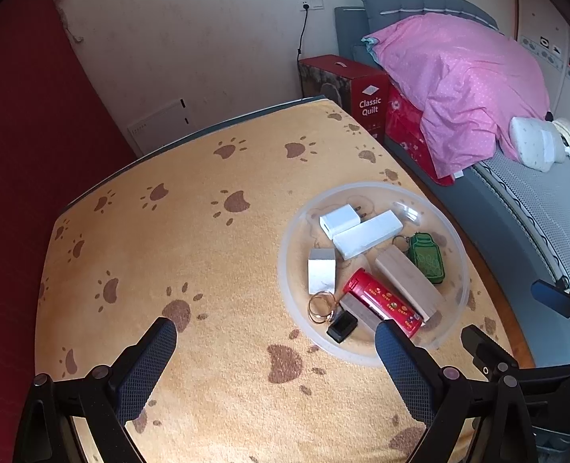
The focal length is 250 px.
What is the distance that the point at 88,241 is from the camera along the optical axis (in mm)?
377

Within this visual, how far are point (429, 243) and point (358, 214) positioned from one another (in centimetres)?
10.4

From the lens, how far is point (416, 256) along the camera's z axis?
260 mm

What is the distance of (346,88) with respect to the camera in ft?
3.502

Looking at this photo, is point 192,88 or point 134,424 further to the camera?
point 192,88

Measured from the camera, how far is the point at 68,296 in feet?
1.031

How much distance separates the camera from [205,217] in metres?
0.356

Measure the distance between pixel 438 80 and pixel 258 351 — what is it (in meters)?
1.249

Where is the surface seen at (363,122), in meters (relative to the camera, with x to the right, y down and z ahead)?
(0.442, -0.617, 1.236)

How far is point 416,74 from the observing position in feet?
3.015

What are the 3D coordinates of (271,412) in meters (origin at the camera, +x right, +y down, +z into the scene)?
(-0.012, 0.187, 0.205)

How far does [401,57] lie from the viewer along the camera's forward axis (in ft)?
3.167

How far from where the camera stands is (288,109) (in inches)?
19.79

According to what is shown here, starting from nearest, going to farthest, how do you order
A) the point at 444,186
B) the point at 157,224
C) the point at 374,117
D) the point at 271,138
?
the point at 157,224 → the point at 271,138 → the point at 444,186 → the point at 374,117

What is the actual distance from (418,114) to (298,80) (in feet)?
2.736

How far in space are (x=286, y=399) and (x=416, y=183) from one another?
1.332 metres

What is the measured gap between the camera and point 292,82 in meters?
1.461

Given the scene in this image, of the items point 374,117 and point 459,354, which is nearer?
point 459,354

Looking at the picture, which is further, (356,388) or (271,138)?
(271,138)

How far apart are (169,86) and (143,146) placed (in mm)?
449

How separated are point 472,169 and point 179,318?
1223 mm

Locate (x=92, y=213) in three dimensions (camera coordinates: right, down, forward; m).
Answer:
(-0.423, -0.050, 0.422)

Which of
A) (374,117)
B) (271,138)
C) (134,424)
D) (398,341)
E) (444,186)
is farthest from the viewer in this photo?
(374,117)
